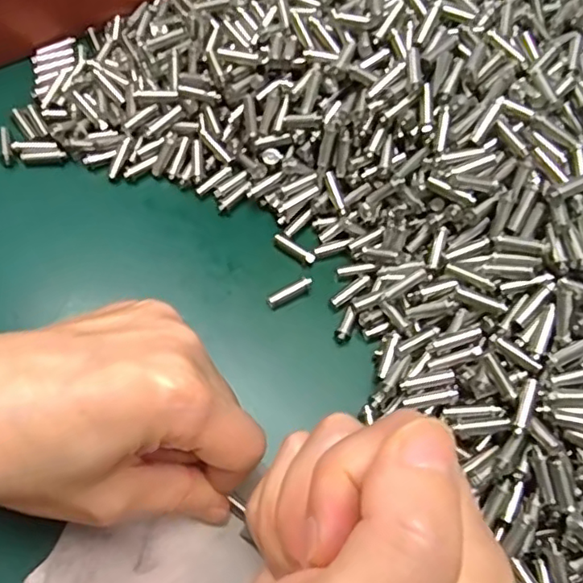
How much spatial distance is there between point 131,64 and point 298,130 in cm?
9.6

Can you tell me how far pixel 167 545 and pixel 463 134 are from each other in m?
0.198

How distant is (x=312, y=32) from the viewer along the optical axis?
272mm

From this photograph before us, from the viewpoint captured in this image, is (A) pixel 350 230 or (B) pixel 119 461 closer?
(B) pixel 119 461

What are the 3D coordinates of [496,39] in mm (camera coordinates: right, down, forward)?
(90, -110, 259)

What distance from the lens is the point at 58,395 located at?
0.165 m

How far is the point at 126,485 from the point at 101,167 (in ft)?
0.544

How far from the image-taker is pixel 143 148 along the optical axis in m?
0.287

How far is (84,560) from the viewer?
21.0 centimetres

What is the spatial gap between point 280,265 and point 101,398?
0.122 metres

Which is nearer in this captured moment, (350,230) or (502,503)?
(502,503)

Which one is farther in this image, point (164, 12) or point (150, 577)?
point (164, 12)

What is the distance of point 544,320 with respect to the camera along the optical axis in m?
0.218

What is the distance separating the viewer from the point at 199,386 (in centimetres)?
17.2

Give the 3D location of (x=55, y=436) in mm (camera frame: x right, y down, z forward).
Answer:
(-65, 40, 163)

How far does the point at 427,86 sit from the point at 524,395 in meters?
0.132

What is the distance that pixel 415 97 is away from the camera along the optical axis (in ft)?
0.834

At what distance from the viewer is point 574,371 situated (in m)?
0.213

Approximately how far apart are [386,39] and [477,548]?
0.213m

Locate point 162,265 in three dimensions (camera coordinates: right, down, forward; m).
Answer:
(-0.060, -0.012, 0.276)

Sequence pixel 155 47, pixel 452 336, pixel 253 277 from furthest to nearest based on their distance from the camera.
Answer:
pixel 155 47 → pixel 253 277 → pixel 452 336

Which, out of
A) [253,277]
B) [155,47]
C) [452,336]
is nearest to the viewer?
[452,336]

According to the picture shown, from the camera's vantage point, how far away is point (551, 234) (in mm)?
228
